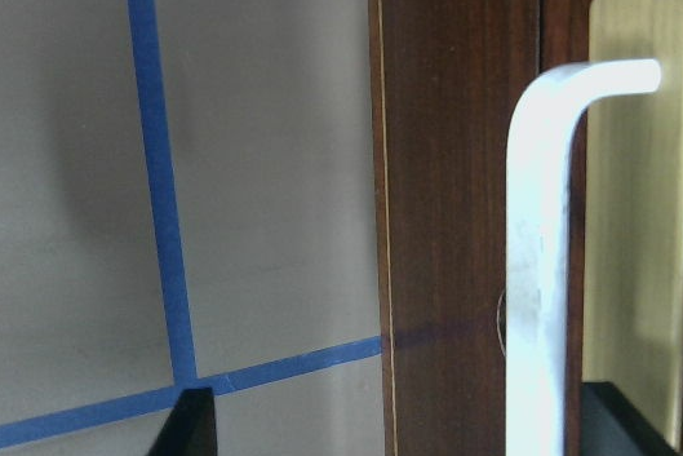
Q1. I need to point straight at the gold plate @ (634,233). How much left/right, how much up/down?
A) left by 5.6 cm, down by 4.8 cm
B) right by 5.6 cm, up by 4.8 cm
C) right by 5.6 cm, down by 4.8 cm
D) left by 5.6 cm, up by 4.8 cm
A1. B

